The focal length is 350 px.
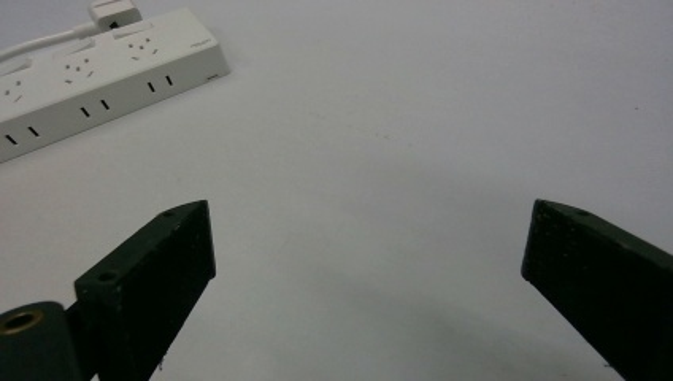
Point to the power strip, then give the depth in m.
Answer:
(102,75), 0.226 m

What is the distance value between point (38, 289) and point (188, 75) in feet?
0.518

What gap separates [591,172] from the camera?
0.170 meters

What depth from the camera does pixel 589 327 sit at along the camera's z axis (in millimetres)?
76

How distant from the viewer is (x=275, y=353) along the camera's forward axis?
0.419 feet

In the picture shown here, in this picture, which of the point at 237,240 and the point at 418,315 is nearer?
the point at 418,315

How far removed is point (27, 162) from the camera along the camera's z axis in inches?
8.38

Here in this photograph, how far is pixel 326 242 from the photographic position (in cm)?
15.7

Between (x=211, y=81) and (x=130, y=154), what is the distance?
8.1 centimetres

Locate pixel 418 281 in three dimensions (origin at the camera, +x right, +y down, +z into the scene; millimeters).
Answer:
(34, 37, 141)

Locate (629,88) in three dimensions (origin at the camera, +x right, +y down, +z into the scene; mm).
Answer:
(179, -63, 208)

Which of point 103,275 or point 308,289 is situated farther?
point 308,289

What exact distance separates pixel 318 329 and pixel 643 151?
0.185 metres

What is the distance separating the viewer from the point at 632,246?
67 millimetres

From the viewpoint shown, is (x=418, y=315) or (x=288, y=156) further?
(x=288, y=156)

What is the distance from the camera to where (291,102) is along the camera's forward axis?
0.751 feet

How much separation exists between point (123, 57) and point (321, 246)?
20.4cm

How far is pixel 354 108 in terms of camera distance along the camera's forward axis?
0.218 m
